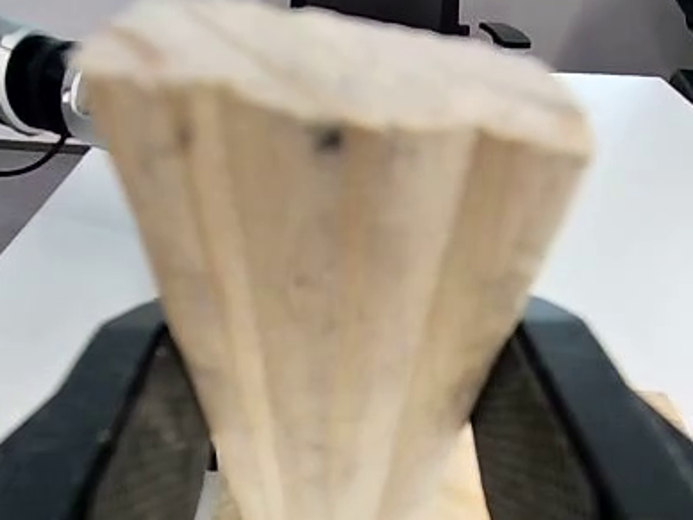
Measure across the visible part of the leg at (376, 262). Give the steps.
True size ~ 5.2 cm
Edges: (174, 337), (573, 190)
Size in the image = sqrt((573 - 174)**2 + (337 - 190)**2) = 425 px
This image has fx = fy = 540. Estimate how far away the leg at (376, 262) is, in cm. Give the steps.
Depth = focal length * true size / size in the image = 540 * 5.2 / 425 = 6.6 cm
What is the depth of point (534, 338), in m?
0.067
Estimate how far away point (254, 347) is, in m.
0.069
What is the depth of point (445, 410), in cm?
7.7
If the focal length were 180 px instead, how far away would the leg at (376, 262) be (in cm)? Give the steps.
Depth = focal length * true size / size in the image = 180 * 5.2 / 425 = 2.2 cm
